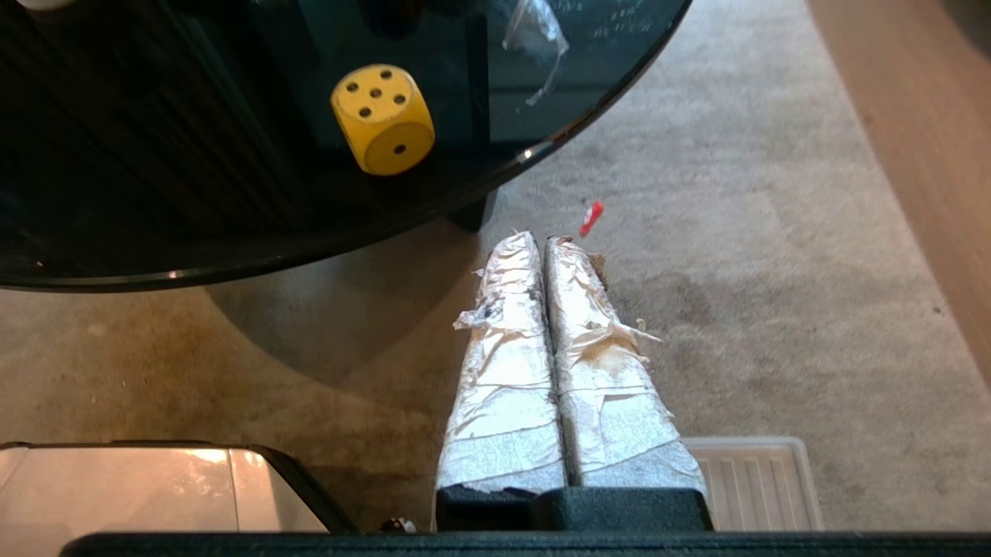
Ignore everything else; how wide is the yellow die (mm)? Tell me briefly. 53 millimetres wide.
